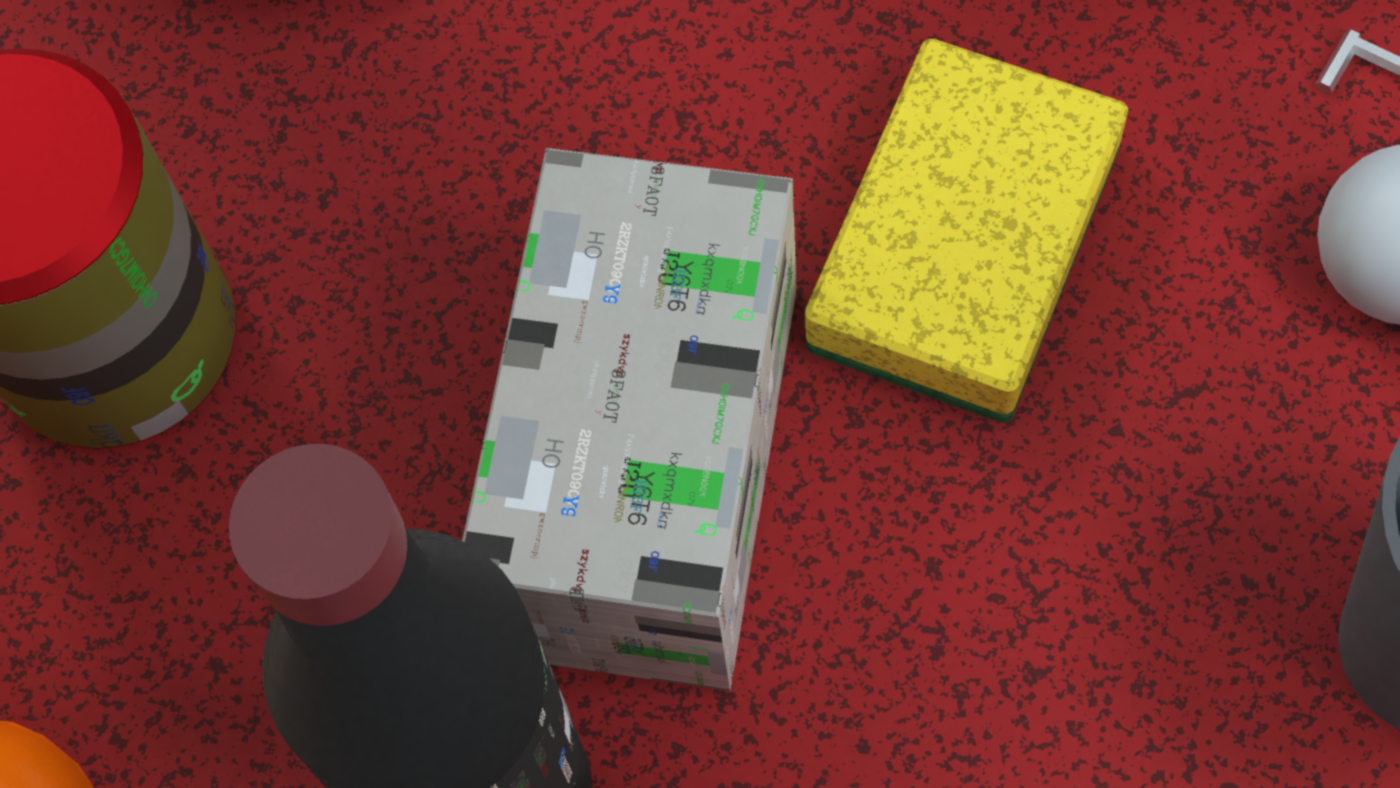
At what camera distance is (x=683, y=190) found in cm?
62.6

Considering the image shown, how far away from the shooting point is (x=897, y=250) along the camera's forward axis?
66.7 cm

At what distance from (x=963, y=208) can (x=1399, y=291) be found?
0.123 m

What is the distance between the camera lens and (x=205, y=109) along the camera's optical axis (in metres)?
0.728

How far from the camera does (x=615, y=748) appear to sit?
2.115ft

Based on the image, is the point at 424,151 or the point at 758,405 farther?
the point at 424,151

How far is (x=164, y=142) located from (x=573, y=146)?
12.7 centimetres

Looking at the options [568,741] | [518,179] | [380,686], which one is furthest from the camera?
[518,179]

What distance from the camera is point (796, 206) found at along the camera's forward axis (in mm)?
704

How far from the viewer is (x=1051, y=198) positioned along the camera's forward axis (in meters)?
0.671

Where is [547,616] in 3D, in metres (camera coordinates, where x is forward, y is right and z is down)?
(0.608, -0.040, 0.058)

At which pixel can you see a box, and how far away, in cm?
(638, 411), 60.3 cm

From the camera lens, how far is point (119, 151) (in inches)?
23.52

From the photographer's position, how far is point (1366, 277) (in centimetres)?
64.7

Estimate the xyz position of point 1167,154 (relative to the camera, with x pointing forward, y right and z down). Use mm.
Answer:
(704, 141, -72)

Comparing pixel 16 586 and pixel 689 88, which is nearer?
pixel 16 586

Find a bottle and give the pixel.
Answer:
(393, 639)

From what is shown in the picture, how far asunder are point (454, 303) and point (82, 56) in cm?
15.0

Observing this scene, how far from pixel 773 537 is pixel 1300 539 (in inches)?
5.82
